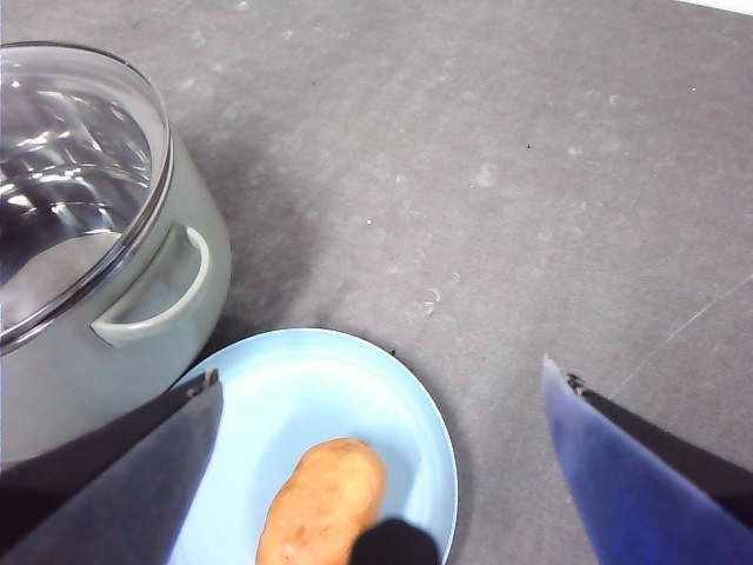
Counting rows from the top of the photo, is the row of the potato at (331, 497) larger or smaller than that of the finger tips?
larger
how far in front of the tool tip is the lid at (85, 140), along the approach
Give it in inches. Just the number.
10.5
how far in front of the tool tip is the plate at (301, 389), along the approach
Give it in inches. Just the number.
7.9
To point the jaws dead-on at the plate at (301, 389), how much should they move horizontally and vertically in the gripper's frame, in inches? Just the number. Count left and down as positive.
[2.3, 5.2]
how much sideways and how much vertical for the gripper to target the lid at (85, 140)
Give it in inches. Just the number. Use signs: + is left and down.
[8.2, -1.2]
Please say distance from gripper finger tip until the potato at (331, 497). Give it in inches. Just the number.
2.1
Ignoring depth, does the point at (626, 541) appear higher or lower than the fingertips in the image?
lower
